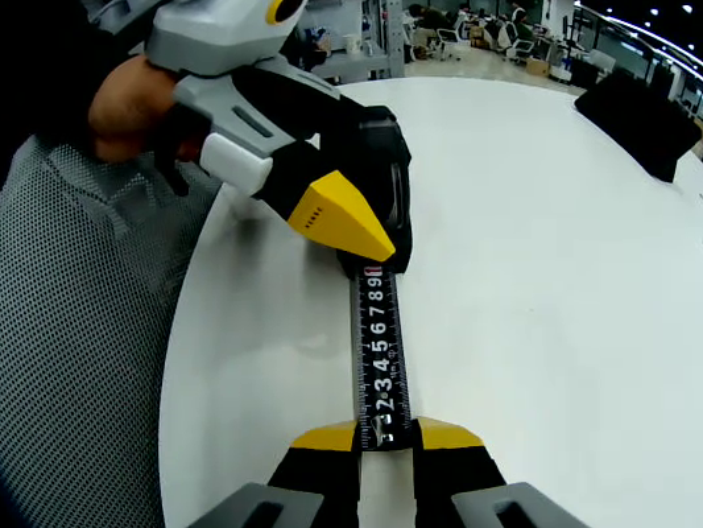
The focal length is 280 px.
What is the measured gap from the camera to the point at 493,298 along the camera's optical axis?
0.483ft

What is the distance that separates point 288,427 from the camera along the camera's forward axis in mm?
124

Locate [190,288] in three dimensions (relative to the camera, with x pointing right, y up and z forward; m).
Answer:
(-0.127, -0.016, 0.195)

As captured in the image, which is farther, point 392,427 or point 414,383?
point 414,383

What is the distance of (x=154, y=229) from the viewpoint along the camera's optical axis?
21.0 cm

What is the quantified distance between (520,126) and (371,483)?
0.391 metres

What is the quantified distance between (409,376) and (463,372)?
0.028 metres

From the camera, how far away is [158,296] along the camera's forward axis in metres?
0.198

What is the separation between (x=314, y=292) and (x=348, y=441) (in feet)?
0.335

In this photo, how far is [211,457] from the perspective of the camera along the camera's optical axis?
116mm

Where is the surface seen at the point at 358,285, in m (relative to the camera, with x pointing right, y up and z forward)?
(0.004, -0.012, 0.154)

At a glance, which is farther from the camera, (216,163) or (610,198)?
(610,198)

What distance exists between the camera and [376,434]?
0.102 m

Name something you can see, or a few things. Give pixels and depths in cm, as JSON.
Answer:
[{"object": "tape measure", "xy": [369, 164], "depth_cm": 12.7}]

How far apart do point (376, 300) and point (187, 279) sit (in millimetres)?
157

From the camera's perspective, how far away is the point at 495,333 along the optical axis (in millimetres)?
135

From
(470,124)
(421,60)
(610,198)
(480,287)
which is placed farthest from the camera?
(421,60)

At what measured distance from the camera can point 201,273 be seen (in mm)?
202
